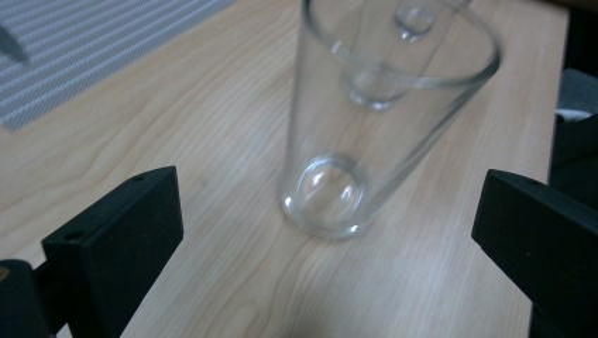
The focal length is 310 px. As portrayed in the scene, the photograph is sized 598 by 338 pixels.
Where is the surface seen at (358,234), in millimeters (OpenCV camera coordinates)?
(34, 37, 174)

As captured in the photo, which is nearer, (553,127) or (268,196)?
(268,196)

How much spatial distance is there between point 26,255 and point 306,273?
13.7 centimetres

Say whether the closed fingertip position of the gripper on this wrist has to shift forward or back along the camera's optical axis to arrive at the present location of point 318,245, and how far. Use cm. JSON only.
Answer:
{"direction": "forward", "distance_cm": 5.3}

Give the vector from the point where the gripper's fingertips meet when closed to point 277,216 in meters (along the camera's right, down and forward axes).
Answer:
(-0.022, 0.019, 0.060)

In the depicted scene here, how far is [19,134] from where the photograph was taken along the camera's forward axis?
0.183 meters

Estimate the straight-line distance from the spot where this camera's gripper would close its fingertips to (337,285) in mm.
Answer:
68

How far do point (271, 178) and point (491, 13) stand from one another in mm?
329

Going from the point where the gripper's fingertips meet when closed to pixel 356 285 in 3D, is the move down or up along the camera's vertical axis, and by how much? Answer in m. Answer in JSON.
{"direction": "down", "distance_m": 0.052}

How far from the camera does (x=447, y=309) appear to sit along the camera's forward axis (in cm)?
15.6

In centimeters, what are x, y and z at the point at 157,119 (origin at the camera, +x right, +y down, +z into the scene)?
(-9.4, -3.3, 20.2)

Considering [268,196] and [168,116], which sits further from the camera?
[168,116]

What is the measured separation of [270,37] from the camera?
0.266 meters

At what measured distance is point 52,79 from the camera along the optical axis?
0.690 feet

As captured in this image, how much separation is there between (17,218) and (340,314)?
0.171m

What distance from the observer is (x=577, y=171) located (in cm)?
22.4

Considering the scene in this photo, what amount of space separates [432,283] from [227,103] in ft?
0.562

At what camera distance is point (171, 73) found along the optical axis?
0.745 feet

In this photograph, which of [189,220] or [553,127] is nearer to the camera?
[189,220]

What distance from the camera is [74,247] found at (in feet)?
0.174

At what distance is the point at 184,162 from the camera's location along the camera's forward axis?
186 millimetres

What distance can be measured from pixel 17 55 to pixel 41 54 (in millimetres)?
14

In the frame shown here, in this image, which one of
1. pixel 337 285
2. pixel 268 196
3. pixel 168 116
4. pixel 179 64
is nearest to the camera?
pixel 337 285

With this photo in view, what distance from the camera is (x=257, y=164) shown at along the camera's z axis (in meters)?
0.191

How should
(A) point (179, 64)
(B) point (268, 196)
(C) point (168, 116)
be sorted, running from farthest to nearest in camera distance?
(A) point (179, 64) > (C) point (168, 116) > (B) point (268, 196)

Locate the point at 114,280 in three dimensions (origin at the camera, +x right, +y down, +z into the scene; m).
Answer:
(-0.037, 0.023, 0.061)

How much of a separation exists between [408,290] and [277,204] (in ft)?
0.275
